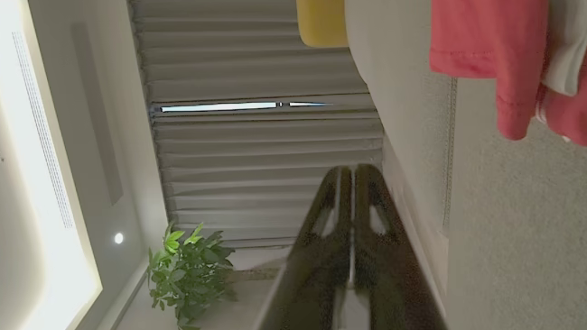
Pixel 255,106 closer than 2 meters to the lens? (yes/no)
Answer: No
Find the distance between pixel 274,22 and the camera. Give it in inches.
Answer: 142.7 inches or so.
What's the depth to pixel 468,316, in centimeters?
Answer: It's about 34.6 centimeters away.
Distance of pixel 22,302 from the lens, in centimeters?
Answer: 278.5 centimeters or so.
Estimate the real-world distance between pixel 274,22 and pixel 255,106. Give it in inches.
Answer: 29.0 inches
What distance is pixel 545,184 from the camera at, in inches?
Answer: About 8.3 inches from the camera.
